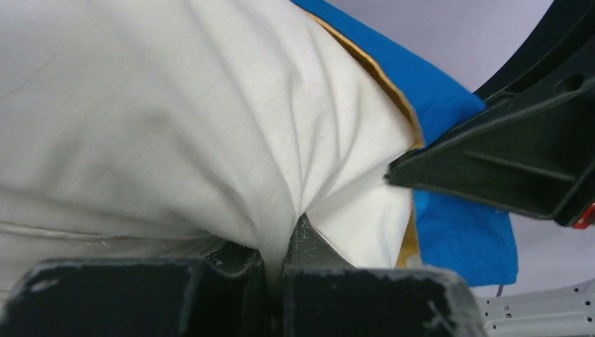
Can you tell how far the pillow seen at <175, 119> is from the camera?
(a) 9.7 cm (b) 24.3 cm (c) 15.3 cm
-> (a)
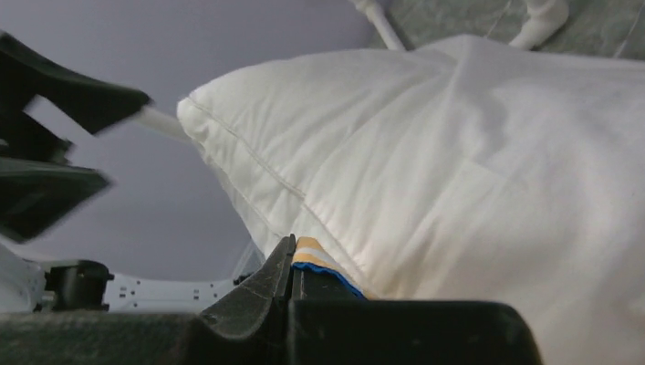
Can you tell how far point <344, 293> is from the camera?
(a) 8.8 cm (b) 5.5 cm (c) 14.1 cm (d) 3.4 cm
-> (a)
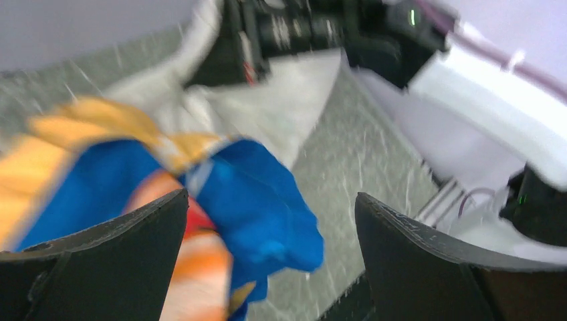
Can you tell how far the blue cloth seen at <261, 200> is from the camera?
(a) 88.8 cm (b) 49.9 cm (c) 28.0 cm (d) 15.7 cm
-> (c)
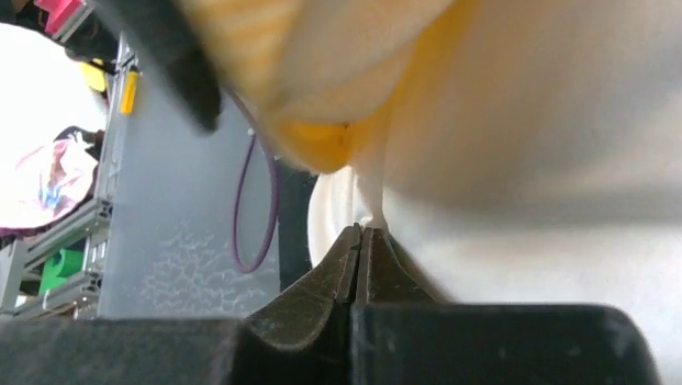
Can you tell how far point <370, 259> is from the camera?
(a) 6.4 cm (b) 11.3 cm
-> (b)
